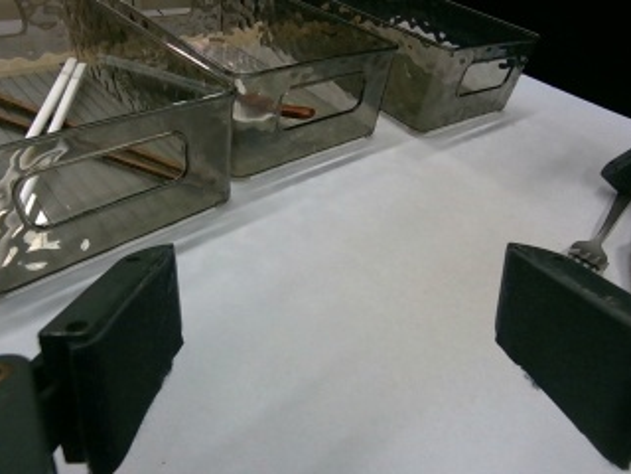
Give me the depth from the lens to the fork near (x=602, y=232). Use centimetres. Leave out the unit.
32.0
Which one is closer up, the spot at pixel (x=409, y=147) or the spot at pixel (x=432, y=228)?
spot at pixel (x=432, y=228)
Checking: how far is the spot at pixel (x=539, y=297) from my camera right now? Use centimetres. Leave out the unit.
8.7
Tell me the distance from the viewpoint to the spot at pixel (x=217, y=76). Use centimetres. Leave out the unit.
24.8
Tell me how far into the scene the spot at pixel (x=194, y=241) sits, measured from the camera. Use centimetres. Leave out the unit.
25.0
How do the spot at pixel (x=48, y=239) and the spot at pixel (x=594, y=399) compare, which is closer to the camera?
spot at pixel (x=594, y=399)
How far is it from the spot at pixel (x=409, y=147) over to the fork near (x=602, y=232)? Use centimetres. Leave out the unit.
16.1
